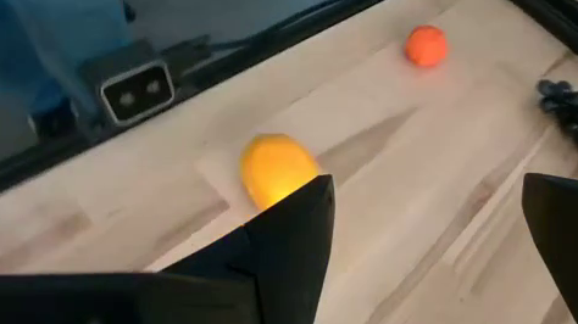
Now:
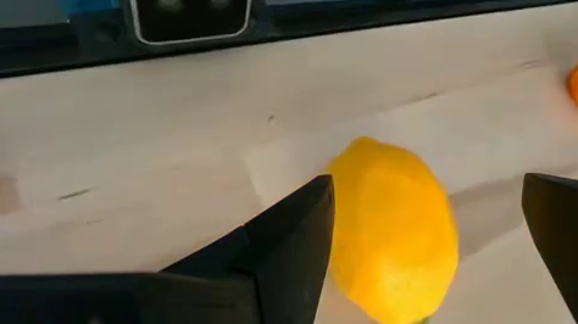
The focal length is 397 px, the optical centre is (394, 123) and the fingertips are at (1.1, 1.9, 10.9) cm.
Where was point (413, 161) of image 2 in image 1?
[286, 139]
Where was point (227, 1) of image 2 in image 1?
[157, 87]
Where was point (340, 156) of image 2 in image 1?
[244, 150]
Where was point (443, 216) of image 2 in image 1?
[309, 166]
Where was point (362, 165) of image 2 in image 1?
[253, 151]
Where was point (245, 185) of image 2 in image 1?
[201, 183]
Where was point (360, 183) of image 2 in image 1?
[254, 160]
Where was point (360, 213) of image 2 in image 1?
[257, 175]
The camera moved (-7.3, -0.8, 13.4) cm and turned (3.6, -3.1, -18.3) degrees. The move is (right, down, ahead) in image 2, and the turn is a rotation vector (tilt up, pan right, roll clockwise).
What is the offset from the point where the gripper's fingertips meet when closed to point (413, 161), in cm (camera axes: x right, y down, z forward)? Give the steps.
In image 1: (286, 139)
Lens distortion: small
Corrected for the turn = (286, 139) rotated by (-3.6, 3.1, 18.3) degrees = (305, 132)
Disparity in x = 305 - 413 = -108 px
Pixels from centre = 305 - 394 = -89 px
Depth = (focal length · move right - pixels from centre · move ahead) / disparity = (397 · (-7.3) - (-89) · 13.4) / (-108) = (-2898.1 - (-1192.6)) / (-108) = -1705.5 / (-108) = 15.8 cm
Right of the camera = (x - centre x) · depth / focal length = (413 - 394) · 15.8 / 397 = 0.8 cm
Down from the camera = (y - centre y) · depth / focal length = (161 - 123) · 15.8 / 397 = 1.5 cm
From the fingertips = (right, down, depth) - fingertips = (0.8, 1.5, 15.8) - (1.1, 1.9, 10.9) = (-0.3, -0.4, 4.9) cm
Between the fingers? no
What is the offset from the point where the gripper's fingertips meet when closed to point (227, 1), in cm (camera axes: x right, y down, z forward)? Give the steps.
In image 1: (157, 87)
Lens distortion: small
Corrected for the turn = (157, 87) rotated by (-3.6, 3.1, 18.3) degrees = (205, 46)
Disparity in y = 46 - 1 = 45 px
Pixels from centre = 46 - 123 = -77 px
Depth = (focal length · move down - pixels from centre · move ahead) / disparity = (397 · (-0.8) - (-77) · 13.4) / 45 = (-317.6 - (-1031.8)) / 45 = 714.2 / 45 = 15.9 cm
Right of the camera = (x - centre x) · depth / focal length = (227 - 394) · 15.9 / 397 = -6.7 cm
Down from the camera = (y - centre y) · depth / focal length = (1 - 123) · 15.9 / 397 = -4.9 cm
From the fingertips = (right, down, depth) - fingertips = (-6.7, -4.9, 15.9) - (1.1, 1.9, 10.9) = (-7.8, -6.8, 5.0) cm
Between the fingers? no
